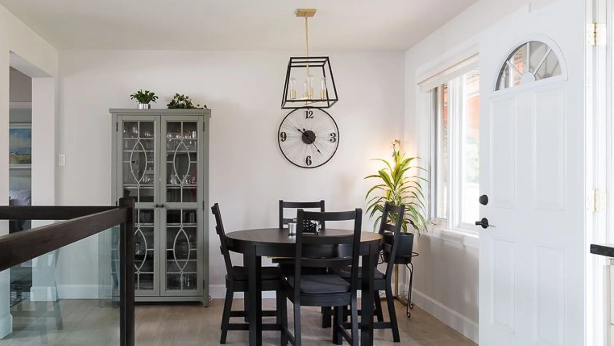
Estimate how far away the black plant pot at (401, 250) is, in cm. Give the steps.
Edge pixels: (400, 231), (400, 264)
Actual size ≈ 26.8 cm
Apparent size = 264 − 231 = 33 px
Focal length ≈ 490 px
Distance from the camera = focal length × actual size / apparent size = 490 × 26.8 / 33 = 397.9 cm
